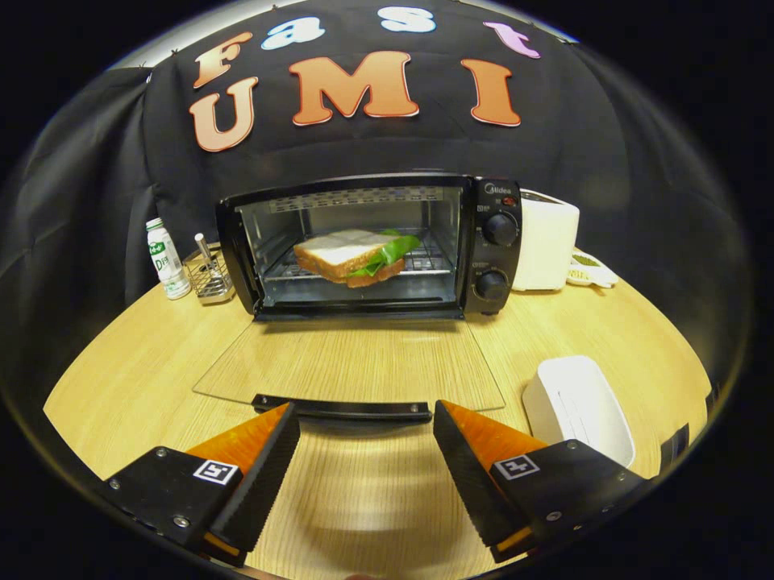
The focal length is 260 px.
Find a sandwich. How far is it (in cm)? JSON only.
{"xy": [355, 256], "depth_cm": 26.3}
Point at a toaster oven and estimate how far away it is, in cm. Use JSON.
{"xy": [455, 210], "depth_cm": 25.4}
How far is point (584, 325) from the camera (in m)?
0.267
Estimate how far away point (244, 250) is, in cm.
27.8
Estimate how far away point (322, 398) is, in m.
0.237
